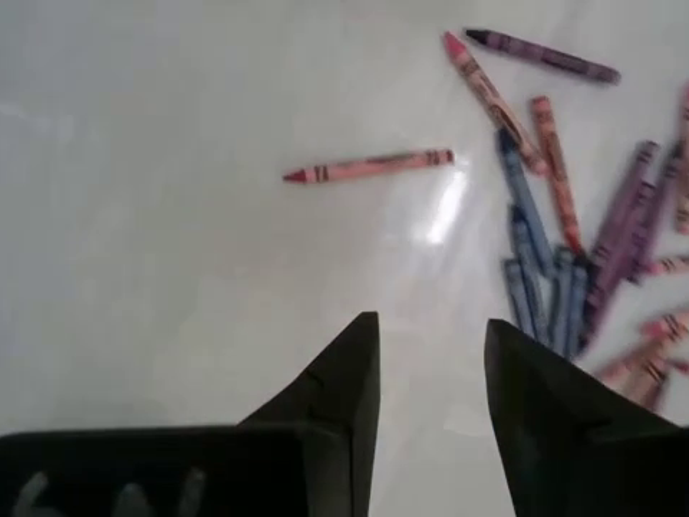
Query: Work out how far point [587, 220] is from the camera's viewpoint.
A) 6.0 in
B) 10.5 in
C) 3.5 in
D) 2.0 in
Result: B) 10.5 in
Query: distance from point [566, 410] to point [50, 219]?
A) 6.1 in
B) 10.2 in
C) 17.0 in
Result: B) 10.2 in
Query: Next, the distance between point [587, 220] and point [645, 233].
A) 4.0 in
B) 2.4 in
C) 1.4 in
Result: C) 1.4 in
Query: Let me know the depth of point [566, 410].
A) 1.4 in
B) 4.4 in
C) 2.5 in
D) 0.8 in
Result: C) 2.5 in
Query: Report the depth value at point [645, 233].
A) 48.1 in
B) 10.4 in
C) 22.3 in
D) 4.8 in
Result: B) 10.4 in
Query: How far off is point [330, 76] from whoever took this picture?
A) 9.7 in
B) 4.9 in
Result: A) 9.7 in
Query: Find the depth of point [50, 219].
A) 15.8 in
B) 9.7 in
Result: B) 9.7 in
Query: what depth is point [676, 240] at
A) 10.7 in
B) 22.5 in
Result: A) 10.7 in
